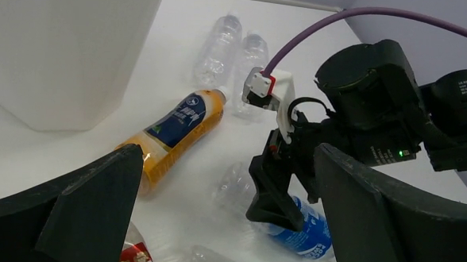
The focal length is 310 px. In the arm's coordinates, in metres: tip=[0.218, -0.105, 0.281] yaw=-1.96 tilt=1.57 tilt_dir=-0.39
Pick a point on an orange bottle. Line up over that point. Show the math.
Orange bottle: pixel (164, 140)
Spot straight below the gripper: (145, 260)
Gap right in the picture ≈ -0.003 m
Gap up in the picture ≈ 0.136 m
Picture right, in the arm's axes = (cos(yaw), sin(yaw)) = (cos(-1.96), sin(-1.96)) = (-0.379, -0.925)
Picture up, in the arm's axes = (-sin(yaw), cos(yaw)) = (0.925, -0.379)
Move = gap right × picture right + gap up × picture up = -0.003 × (-0.379, -0.925) + 0.136 × (0.925, -0.379) = (0.127, -0.049) m
New position = tip + move = (0.218, -0.105) + (0.127, -0.049) = (0.345, -0.154) m
Length of the move = √(0.127² + (-0.049)²) = 0.136 m
Lined up to begin with (within 0.02 m)? 0.136 ≥ 0.02, so no
